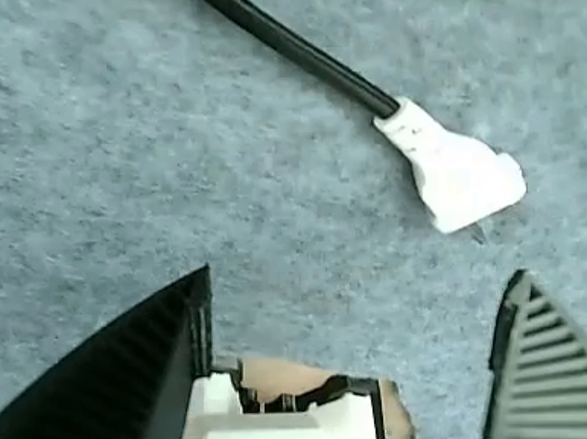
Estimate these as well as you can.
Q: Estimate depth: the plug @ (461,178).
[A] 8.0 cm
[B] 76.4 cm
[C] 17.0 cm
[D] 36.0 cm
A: [C] 17.0 cm
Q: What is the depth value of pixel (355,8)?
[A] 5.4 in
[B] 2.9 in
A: [A] 5.4 in
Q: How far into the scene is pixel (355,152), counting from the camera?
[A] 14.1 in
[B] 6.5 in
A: [B] 6.5 in
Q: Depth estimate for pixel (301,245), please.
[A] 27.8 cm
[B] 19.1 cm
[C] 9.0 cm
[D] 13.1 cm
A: [B] 19.1 cm
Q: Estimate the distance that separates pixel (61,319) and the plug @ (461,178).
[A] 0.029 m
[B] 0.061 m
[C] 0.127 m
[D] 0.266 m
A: [C] 0.127 m
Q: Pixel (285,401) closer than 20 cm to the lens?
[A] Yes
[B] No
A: [B] No
